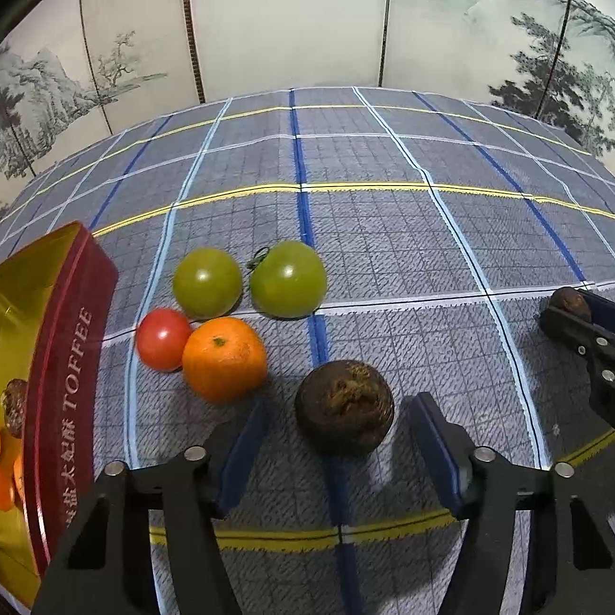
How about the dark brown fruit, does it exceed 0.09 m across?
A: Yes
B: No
B
